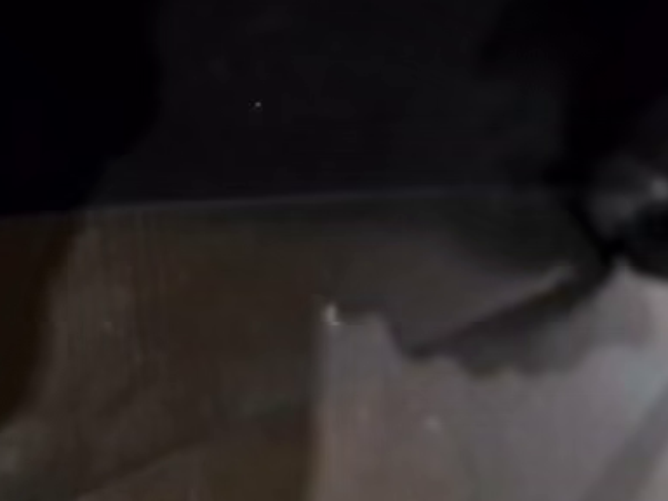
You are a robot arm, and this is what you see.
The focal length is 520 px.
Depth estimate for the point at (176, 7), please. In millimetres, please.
About 76 mm.

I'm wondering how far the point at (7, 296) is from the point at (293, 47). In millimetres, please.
About 51 mm.

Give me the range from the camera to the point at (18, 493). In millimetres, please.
About 67 mm.

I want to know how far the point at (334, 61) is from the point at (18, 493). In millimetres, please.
About 73 mm.

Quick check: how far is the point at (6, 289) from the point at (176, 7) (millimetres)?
About 42 mm.

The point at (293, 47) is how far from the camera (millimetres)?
About 84 mm.

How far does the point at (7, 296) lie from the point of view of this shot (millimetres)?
About 73 mm.

